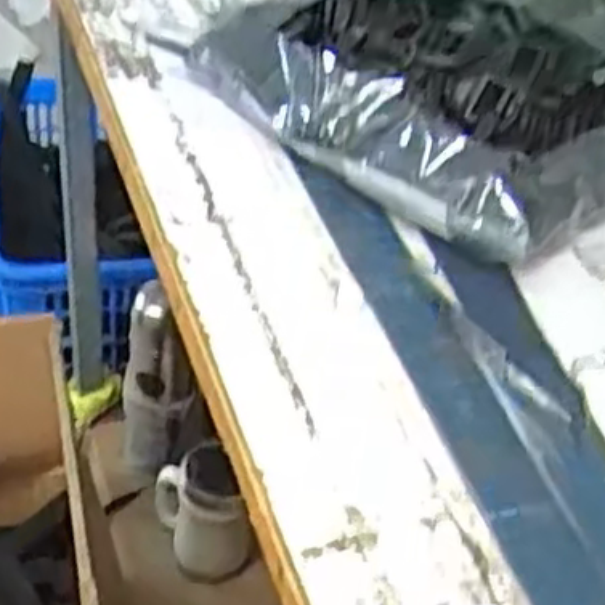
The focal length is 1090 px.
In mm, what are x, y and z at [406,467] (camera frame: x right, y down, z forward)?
(47, 75, 489)

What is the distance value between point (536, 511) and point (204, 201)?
0.263m

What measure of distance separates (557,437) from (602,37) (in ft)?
0.992

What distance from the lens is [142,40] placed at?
28.91 inches

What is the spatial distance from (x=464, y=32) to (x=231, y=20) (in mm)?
148

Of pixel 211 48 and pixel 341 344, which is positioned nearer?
pixel 341 344

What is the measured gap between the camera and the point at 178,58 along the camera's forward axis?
703 millimetres

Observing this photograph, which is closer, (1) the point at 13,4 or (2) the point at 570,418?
(2) the point at 570,418

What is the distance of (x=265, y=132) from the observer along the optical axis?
0.676 m

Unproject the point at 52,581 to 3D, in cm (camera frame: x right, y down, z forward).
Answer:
(-23.2, 25.8, 99.3)

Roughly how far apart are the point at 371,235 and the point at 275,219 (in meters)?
0.057

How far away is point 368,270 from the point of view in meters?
0.598

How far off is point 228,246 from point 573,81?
0.235 metres

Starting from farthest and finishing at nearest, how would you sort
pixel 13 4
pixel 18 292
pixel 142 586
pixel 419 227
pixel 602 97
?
pixel 13 4 → pixel 18 292 → pixel 142 586 → pixel 602 97 → pixel 419 227

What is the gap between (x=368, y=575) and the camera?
442mm

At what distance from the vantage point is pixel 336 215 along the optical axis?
62.6 cm

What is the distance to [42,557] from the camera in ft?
3.249

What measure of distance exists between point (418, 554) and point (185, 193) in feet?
0.890

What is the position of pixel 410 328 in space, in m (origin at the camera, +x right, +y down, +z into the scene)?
(0.055, 0.013, 0.561)

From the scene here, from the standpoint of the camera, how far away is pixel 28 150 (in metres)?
1.534

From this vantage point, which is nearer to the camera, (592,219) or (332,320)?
(332,320)

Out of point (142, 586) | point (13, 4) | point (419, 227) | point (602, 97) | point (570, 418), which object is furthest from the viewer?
point (13, 4)

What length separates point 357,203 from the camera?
0.621 m
